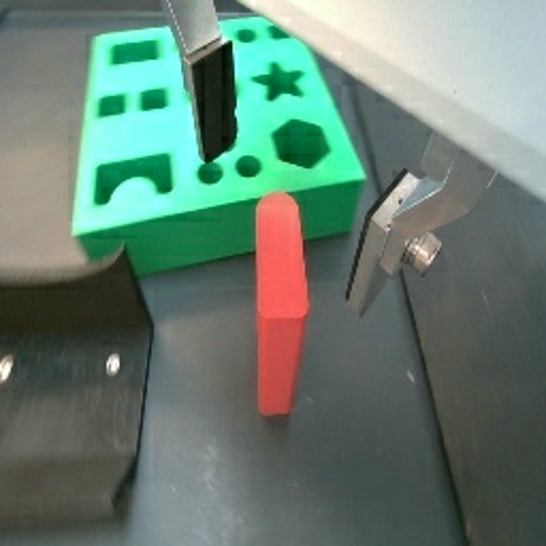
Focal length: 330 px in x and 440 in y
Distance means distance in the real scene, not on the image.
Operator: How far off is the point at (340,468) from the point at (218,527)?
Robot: About 0.083 meters.
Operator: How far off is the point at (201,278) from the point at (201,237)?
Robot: About 0.028 meters.
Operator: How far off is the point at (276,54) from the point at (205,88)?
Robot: About 0.250 meters.
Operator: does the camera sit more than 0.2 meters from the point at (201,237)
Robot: Yes.
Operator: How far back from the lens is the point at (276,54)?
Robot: About 0.359 meters.
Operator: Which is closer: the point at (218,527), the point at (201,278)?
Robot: The point at (218,527).
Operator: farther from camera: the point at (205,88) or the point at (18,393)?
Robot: The point at (18,393).
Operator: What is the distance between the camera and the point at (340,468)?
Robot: About 0.220 meters.
